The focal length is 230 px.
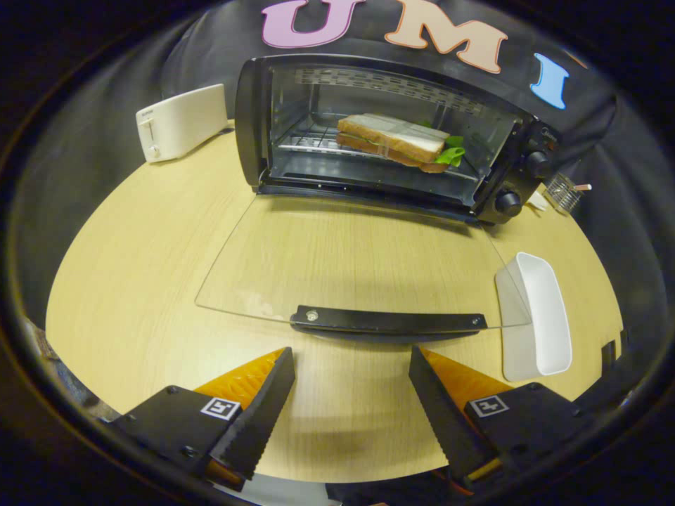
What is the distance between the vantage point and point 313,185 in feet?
0.79

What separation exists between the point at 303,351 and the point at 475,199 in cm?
26.0

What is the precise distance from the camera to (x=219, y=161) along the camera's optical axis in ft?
1.12

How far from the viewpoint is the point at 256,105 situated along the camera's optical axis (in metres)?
0.16

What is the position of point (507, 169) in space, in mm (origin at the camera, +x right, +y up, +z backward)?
(181, 108, -185)

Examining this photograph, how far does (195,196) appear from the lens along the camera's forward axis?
283 mm

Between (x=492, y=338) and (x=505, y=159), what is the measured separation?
213 millimetres

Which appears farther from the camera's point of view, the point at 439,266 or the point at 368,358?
the point at 439,266

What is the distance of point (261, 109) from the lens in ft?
0.54

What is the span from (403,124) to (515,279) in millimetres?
224

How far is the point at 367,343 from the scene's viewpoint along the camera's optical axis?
6.57 inches

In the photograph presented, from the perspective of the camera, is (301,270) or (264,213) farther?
(264,213)

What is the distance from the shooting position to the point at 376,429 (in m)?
0.11

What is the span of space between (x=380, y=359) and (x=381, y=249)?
0.13m

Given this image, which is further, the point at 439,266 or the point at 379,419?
the point at 439,266

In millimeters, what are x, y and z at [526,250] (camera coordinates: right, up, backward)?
(291, 8, -268)

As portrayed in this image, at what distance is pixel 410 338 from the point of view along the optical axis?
149 mm

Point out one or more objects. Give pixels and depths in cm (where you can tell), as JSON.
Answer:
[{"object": "black toaster oven", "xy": [385, 133], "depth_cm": 19.2}, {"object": "white toaster", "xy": [181, 123]}, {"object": "glass door", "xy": [351, 259]}, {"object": "wire rack", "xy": [311, 142]}, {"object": "white oblong dish", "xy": [536, 316]}, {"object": "round wooden counter", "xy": [132, 267]}]
